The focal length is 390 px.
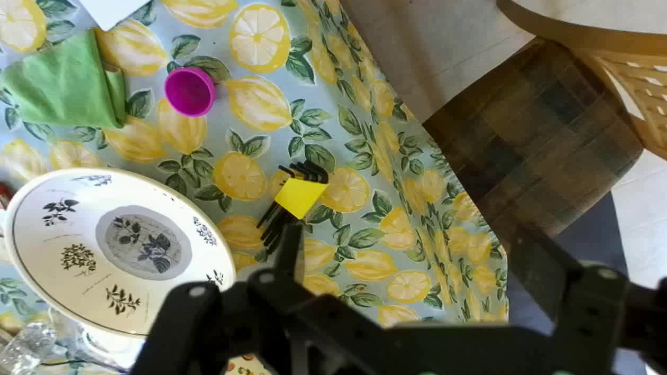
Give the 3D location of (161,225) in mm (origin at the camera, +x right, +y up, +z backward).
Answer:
(-267, -58, -604)

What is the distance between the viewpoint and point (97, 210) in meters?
0.584

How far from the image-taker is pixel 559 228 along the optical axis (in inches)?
37.78

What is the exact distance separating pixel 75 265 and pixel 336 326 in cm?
67.5

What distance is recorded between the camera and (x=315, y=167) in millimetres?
546

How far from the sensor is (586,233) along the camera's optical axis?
4.997 feet

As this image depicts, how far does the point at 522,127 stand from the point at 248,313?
2.767 feet

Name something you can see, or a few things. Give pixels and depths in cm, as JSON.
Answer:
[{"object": "green cloth", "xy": [65, 81], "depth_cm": 49.8}, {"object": "pink cup", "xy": [189, 91], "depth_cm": 49.8}]

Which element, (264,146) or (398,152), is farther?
(398,152)

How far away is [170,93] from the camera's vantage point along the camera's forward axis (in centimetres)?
48.6

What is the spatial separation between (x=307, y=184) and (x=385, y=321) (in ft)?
1.079

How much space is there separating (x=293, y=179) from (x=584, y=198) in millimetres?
743

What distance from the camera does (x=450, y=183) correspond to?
88.6 centimetres

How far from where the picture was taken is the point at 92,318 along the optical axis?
2.110 feet

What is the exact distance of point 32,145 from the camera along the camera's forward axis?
562mm

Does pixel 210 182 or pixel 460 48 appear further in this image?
pixel 460 48

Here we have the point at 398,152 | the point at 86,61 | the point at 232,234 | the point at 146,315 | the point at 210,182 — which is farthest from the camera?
the point at 398,152

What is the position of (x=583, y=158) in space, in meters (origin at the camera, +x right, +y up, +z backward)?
(0.557, 0.065, -0.859)
